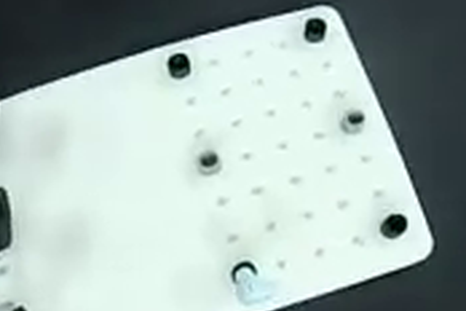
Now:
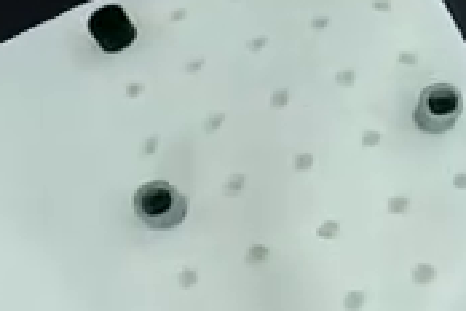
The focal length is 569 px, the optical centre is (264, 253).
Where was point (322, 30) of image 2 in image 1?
[294, 77]
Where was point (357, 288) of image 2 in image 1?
[309, 210]
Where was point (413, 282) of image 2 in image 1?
[338, 208]
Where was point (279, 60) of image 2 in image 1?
[271, 92]
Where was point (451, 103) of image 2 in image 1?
[360, 119]
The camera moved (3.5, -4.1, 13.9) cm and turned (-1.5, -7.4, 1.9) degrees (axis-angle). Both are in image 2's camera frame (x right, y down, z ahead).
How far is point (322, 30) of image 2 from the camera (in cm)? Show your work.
Same point in image 1: (294, 77)
Lens distortion: too large to triangulate
Depth by eye ≈ 15.9 cm
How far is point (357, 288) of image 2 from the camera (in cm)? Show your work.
Same point in image 1: (309, 210)
Lens distortion: small
Without the rotation = (309, 210) rotated by (1.5, 7.4, -1.9) degrees = (383, 191)
Parallax in y = 191 - 288 = -97 px
Pixels from centre = 191 - 253 = -62 px
Depth = (focal length * move down - pixels from centre * move ahead) / parallax = (569 * (-4.1) - (-62) * 13.9) / (-97) = (-2332.9 - (-861.8)) / (-97) = -1471.1 / (-97) = 15.2 cm
